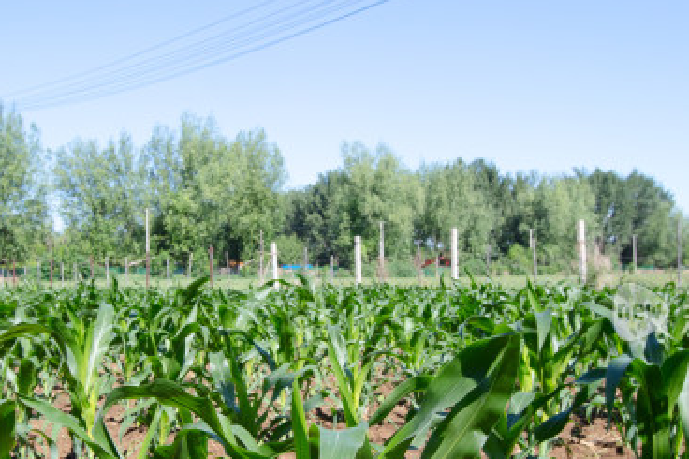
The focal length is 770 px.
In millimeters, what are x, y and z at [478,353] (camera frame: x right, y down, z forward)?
(282, 267, 1642)

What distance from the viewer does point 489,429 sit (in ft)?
5.53

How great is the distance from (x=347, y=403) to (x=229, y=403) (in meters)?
0.40

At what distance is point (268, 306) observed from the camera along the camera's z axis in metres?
6.61

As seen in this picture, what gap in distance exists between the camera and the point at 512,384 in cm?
161

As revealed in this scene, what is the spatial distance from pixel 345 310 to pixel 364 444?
5365 millimetres

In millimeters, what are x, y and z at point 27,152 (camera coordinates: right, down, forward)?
(-21333, -5097, 50504)

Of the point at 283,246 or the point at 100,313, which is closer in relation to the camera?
the point at 100,313

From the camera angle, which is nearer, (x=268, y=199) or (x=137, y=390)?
(x=137, y=390)

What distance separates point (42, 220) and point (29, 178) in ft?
9.41

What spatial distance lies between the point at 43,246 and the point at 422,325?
1906 inches

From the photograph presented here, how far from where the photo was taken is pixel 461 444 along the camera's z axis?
1.67 m

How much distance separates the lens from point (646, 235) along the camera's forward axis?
7855 centimetres

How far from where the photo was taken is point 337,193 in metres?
63.7

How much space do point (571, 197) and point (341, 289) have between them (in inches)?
2297

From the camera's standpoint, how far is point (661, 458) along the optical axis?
2.45 m

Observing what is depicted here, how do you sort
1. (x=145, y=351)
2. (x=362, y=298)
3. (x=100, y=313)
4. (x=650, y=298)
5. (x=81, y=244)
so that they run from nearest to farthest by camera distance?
(x=100, y=313), (x=145, y=351), (x=650, y=298), (x=362, y=298), (x=81, y=244)

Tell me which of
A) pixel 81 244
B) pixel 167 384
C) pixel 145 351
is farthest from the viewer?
pixel 81 244

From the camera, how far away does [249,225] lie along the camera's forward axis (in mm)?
49866

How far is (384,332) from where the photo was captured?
6.08 metres

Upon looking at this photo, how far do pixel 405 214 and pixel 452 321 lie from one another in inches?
1944

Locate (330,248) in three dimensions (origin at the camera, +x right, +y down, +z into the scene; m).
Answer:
(-1.34, 1.74, 66.03)

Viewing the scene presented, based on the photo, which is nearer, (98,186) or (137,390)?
(137,390)
